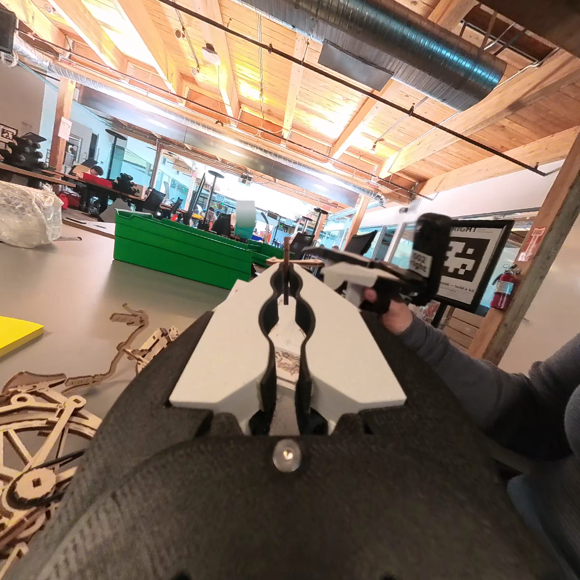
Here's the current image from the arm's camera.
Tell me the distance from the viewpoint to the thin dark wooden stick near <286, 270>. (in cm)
Relative to the camera, the thin dark wooden stick near <286, 270> sits at a depth of 12.9 cm.
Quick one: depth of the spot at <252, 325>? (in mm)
Looking through the camera, the spot at <252, 325> is about 89 mm away.
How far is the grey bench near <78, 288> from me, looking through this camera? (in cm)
The camera is separated from the grey bench near <78, 288> by 32.8 cm.
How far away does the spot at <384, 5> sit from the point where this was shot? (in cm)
The depth of the spot at <384, 5> is 186.3 cm.
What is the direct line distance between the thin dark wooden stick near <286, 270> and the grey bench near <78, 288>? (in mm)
The Euclidean distance from the thin dark wooden stick near <286, 270> to the grey bench near <78, 288> measures 346 mm.
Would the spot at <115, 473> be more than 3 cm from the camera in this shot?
Yes.
